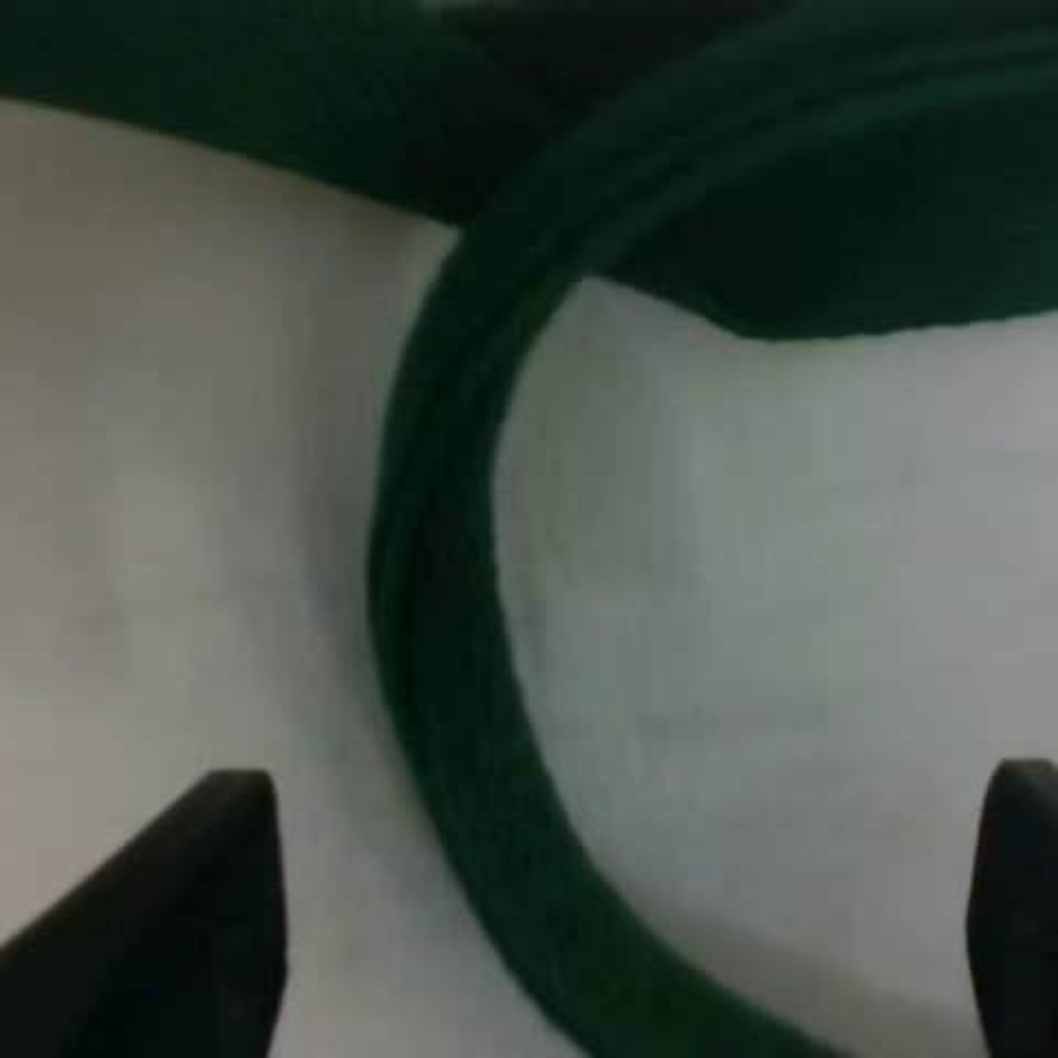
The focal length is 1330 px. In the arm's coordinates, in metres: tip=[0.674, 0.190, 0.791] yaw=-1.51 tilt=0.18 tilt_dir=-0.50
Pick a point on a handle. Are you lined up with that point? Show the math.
Handle: pixel (437, 638)
Spot straight below the gripper: (583, 682)
Offset right in the picture ~ -0.019 m
Offset up in the picture ~ 0.007 m
Picture right, in the arm's axes = (cos(yaw), sin(yaw)) = (cos(-1.51), sin(-1.51)) = (0.061, -0.998)
Picture up, in the arm's axes = (-sin(yaw), cos(yaw)) = (0.998, 0.061)
Move = offset right * picture right + offset up * picture up = -0.019 * (0.061, -0.998) + 0.007 * (0.998, 0.061) = (0.006, 0.019) m
New position = tip + move = (0.674, 0.190) + (0.006, 0.019) = (0.680, 0.209) m
Length of the move = sqrt(0.006**2 + 0.019**2) = 0.01992 m
Lined up (within 0.02 m)? 0.01992 < 0.02, so yes
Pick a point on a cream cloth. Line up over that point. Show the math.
Cream cloth: pixel (823, 594)
Spot straight below the gripper: (583, 682)
Offset right in the picture ~ 0.030 m
Offset up in the picture ~ 0.011 m
Picture right, in the arm's axes = (cos(yaw), sin(yaw)) = (cos(-1.51), sin(-1.51)) = (0.061, -0.998)
Picture up, in the arm's axes = (-sin(yaw), cos(yaw)) = (0.998, 0.061)
Move = offset right * picture right + offset up * picture up = 0.030 * (0.061, -0.998) + 0.011 * (0.998, 0.061) = (0.013, -0.029) m
New position = tip + move = (0.674, 0.190) + (0.013, -0.029) = (0.687, 0.161) m
Length of the move = sqrt(0.013**2 + (-0.029)**2) = 0.032 m
Lined up before moving (within 0.02 m)? 0.032 >= 0.02, so no
